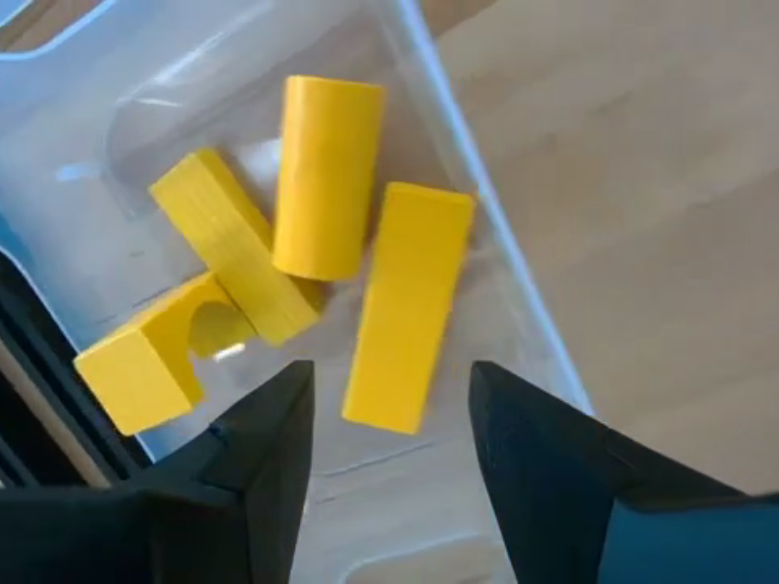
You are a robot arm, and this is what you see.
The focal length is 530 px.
Before the grasp: does the smooth yellow cylinder at (333, 107) fit within a 0.07 m grip aperture? True or false?
true
In actual size, not how it looks in the picture, is the small yellow block at (426, 213) or the smooth yellow cylinder at (333, 107) bigger?
Looks like the small yellow block.
How wide is the small yellow block at (426, 213) where the fingers would close on it (m)?
The small yellow block at (426, 213): about 0.028 m.
Now find how far the smooth yellow cylinder at (333, 107) is from the small yellow block at (426, 213). Measure in m.
Looks like 0.044 m.
Depth reading at the small yellow block at (426, 213) (m)?
0.170 m.
